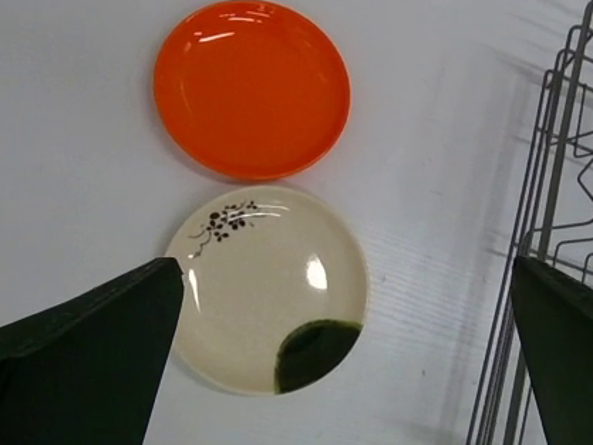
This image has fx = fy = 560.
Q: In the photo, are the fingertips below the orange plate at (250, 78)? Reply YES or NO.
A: YES
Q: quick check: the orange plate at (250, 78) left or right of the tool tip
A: left
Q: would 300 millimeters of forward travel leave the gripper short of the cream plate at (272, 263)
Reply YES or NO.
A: NO
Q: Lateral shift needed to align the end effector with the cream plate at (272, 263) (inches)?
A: left by 2.4 inches
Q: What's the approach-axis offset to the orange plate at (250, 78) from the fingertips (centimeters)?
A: about 28.1 centimeters
